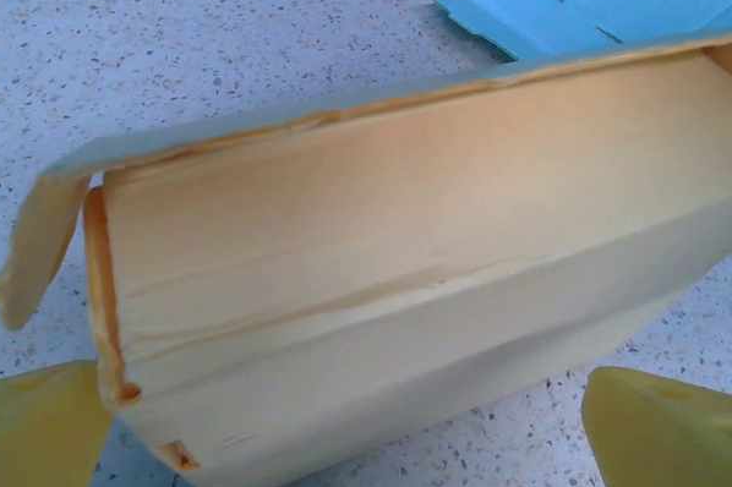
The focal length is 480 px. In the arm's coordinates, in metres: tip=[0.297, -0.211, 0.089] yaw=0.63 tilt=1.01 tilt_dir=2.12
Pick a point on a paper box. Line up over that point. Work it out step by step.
Paper box: pixel (389, 277)
Spot straight below the gripper: (346, 389)
Error right in the picture: about 0.002 m
Error up in the picture: about 0.011 m
Picture right, in the arm's axes = (cos(yaw), sin(yaw)) = (cos(0.63), sin(0.63)) = (0.808, 0.589)
Picture up, in the arm's axes = (-sin(yaw), cos(yaw)) = (-0.589, 0.808)
Move = error right * picture right + error up * picture up = 0.002 * (0.808, 0.589) + 0.011 * (-0.589, 0.808) = (-0.005, 0.010) m
Target = tip + move = (0.297, -0.211) + (-0.005, 0.010) = (0.292, -0.201) m
Distance to move = sqrt((-0.005)^2 + 0.010^2) = 0.011 m
Already lined up (within 0.02 m)? 0.011 < 0.02, so yes
